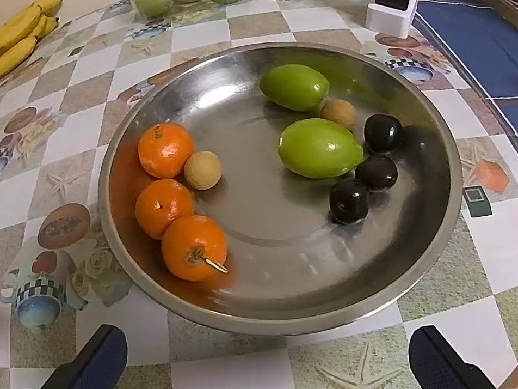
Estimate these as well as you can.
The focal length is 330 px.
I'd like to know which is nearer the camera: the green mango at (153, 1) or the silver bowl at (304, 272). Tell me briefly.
Pretty sure it's the silver bowl.
